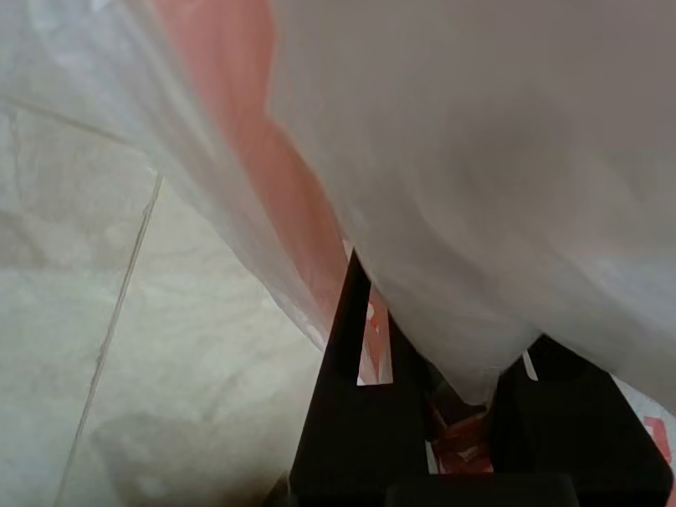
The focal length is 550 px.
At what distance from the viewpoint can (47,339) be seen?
43.2 cm

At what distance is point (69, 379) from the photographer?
45.3 cm

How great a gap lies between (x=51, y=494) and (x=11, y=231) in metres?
0.270

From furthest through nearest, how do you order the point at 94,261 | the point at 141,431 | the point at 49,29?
the point at 141,431, the point at 94,261, the point at 49,29

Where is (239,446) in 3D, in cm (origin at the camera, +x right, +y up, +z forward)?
(-9.0, -17.6, 50.6)

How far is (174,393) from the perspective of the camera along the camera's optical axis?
0.470 meters

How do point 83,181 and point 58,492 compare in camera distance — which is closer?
point 83,181

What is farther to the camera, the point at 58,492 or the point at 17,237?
the point at 58,492

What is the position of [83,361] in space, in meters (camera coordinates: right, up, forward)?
(-0.200, -0.084, 0.445)

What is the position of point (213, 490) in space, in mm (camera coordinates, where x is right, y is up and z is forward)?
(-119, -226, 532)

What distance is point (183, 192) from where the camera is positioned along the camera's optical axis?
36.7 cm

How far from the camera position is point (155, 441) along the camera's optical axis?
19.49 inches

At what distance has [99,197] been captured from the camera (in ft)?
1.240

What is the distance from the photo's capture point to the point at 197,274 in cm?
41.4

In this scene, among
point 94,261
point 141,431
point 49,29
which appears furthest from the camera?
point 141,431

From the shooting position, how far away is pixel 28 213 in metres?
0.381

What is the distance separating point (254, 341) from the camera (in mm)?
451

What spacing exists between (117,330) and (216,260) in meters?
0.098

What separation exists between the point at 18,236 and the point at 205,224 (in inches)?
4.88

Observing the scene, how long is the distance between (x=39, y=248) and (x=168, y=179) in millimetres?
107

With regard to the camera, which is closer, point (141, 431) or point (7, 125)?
point (7, 125)

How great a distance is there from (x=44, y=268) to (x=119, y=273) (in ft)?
0.162

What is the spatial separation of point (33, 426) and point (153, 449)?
3.85 inches
